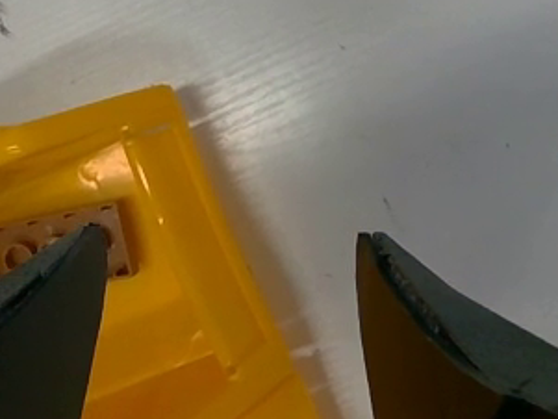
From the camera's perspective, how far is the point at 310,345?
12.21 inches

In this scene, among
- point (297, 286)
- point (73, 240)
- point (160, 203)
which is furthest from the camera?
point (297, 286)

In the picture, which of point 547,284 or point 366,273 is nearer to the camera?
point 366,273

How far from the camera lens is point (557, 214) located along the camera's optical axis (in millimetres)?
295

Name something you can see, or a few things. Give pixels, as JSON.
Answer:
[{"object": "tan lego", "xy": [43, 241]}]

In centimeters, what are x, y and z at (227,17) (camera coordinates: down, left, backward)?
(-7.9, 2.1, -29.3)

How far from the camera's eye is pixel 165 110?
264mm

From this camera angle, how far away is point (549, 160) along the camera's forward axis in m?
0.29

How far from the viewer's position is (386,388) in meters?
0.12

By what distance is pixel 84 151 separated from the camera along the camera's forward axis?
277mm

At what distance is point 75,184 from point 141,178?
0.06 meters

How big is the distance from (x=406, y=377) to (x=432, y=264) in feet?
0.67

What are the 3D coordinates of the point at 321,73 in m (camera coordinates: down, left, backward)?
(-0.056, -0.017, -0.294)

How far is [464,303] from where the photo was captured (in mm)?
104

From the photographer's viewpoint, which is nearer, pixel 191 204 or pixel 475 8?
pixel 191 204

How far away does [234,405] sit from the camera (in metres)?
0.26

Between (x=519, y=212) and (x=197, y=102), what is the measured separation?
0.14m

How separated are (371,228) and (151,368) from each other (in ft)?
0.36
